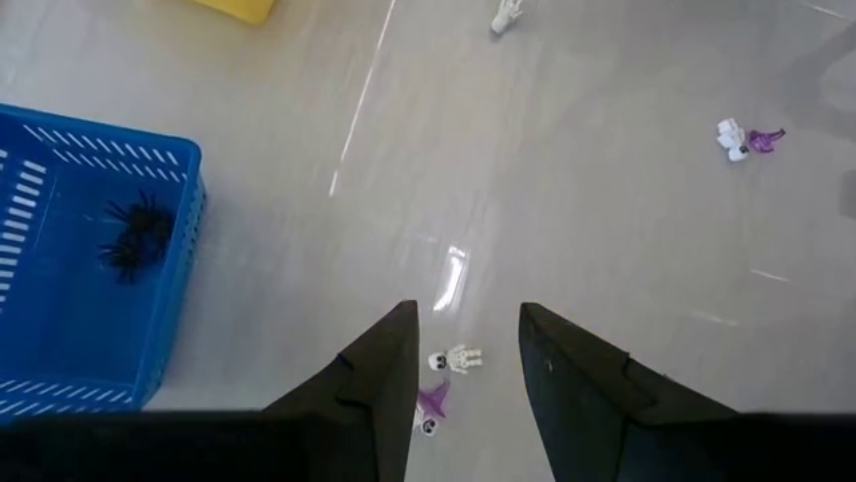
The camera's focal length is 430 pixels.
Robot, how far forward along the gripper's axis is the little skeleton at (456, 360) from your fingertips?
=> 5.8 inches
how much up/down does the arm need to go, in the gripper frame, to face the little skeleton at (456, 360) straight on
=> down 4.5 inches
